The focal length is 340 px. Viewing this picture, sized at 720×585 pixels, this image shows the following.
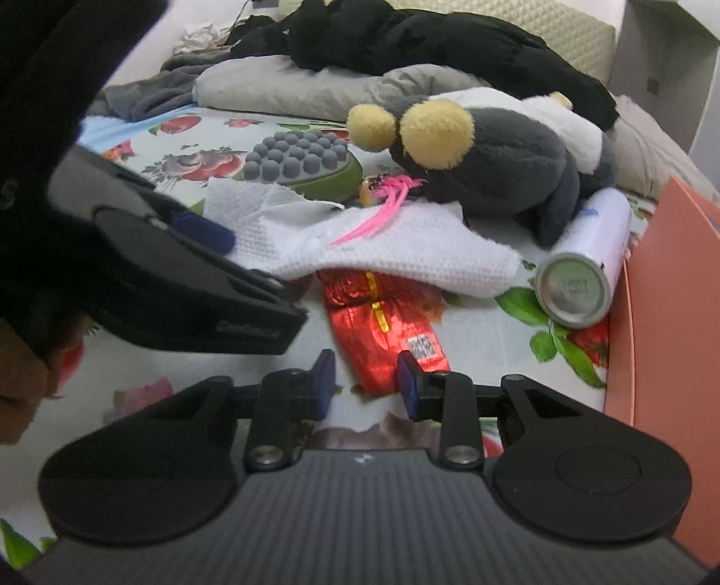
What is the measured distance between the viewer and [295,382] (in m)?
0.104

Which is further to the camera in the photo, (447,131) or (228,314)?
(447,131)

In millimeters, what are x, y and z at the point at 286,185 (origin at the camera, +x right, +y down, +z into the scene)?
(-62, -76, 254)

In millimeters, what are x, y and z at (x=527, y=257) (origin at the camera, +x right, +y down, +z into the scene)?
(144, -21, 272)

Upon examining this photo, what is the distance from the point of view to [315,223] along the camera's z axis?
0.839 feet

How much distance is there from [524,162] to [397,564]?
25.3 centimetres

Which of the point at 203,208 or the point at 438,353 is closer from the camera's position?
the point at 438,353

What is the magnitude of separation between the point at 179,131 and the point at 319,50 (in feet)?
0.939

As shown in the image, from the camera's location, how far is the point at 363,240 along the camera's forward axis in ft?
0.670

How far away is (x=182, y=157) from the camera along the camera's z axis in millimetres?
348

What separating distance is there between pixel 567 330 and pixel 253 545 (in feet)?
0.810

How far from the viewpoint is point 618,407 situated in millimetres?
140

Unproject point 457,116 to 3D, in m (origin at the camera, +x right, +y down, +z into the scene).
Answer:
(0.063, -0.113, 0.203)

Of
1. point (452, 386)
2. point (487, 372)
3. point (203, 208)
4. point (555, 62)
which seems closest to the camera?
point (452, 386)

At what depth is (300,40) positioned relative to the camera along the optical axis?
1.560 feet

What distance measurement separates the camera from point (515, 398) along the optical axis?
0.084 metres

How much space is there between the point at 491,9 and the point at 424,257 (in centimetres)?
179.6

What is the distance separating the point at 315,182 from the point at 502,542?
0.263m

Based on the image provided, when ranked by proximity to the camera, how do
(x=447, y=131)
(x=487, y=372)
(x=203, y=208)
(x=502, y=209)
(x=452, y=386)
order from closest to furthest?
1. (x=452, y=386)
2. (x=487, y=372)
3. (x=447, y=131)
4. (x=203, y=208)
5. (x=502, y=209)

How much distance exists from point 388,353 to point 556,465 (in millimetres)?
132

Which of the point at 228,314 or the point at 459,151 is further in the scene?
the point at 459,151

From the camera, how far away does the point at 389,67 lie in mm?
483

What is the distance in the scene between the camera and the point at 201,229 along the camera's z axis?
0.180 meters
